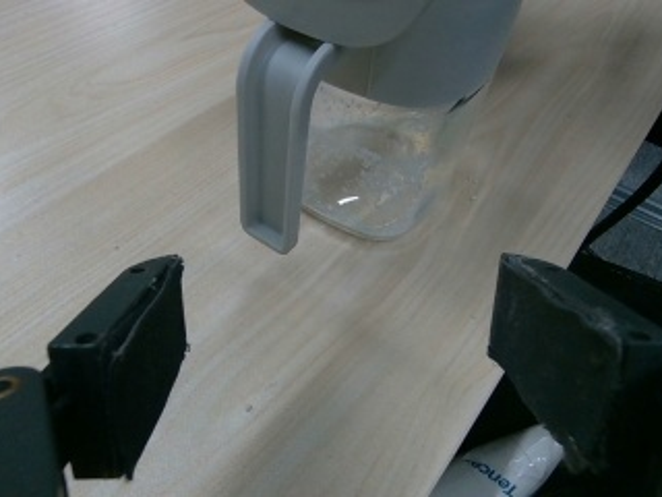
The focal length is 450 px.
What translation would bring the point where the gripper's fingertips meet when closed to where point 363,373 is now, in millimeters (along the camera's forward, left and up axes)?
(46, -8, -38)

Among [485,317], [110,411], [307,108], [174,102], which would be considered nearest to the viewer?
[110,411]

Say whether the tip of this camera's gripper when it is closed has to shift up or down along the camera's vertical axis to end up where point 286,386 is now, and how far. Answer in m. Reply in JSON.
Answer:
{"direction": "down", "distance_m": 0.041}

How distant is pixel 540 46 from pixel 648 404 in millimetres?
311

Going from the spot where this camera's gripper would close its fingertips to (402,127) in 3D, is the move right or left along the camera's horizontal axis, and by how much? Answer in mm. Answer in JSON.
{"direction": "right", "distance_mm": 20}

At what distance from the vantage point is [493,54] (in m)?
0.146

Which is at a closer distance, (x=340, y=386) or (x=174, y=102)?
(x=340, y=386)

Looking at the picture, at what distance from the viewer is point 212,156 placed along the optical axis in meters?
0.220

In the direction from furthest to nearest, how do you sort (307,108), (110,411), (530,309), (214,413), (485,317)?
(485,317) > (214,413) > (307,108) > (530,309) > (110,411)

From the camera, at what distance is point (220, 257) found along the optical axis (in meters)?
0.183

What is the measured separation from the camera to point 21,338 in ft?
0.500

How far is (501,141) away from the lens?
0.246 metres

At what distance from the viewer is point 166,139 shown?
0.740 feet

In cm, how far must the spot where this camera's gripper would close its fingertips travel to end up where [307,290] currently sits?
6.7

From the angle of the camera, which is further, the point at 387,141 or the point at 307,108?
the point at 387,141

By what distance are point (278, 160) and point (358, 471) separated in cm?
9.9

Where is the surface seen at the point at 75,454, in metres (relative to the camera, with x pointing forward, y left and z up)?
(0.065, 0.039, -0.031)

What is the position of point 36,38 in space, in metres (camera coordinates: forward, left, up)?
(0.276, 0.191, 0.136)

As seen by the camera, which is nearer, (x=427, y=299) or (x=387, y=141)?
(x=387, y=141)

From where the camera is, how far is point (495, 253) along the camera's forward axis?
198 mm

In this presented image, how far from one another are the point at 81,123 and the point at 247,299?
0.142m

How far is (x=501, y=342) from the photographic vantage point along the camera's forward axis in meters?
0.100

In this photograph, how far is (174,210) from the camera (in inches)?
7.74

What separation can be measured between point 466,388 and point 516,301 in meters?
0.075

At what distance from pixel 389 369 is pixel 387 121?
0.085 meters

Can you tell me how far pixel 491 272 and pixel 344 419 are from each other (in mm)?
89

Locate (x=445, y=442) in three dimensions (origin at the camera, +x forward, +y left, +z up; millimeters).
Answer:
(147, -37, -63)
